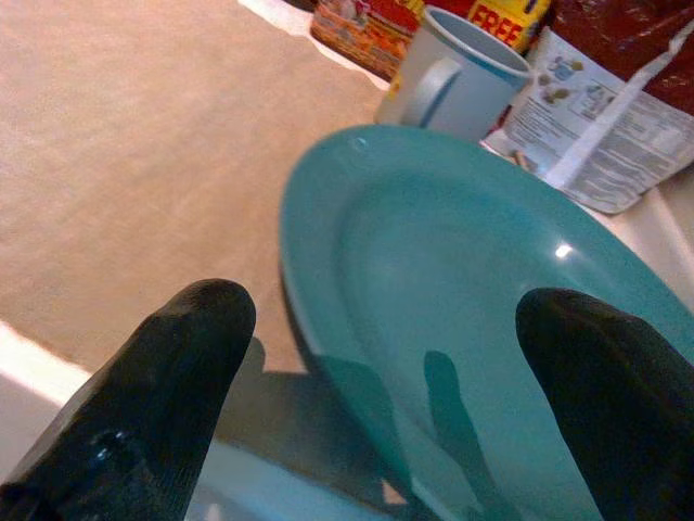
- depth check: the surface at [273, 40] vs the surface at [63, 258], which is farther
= surface at [273, 40]
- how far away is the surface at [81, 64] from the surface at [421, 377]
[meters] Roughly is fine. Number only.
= 0.23
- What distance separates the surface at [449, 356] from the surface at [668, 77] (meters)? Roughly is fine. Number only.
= 0.32
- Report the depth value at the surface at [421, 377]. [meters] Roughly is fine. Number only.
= 0.16
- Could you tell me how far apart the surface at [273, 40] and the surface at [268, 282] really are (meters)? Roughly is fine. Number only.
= 0.25
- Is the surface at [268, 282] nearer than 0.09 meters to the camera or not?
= nope
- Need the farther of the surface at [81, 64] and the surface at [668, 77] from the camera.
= surface at [668, 77]
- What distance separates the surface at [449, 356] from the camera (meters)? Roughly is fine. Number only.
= 0.18
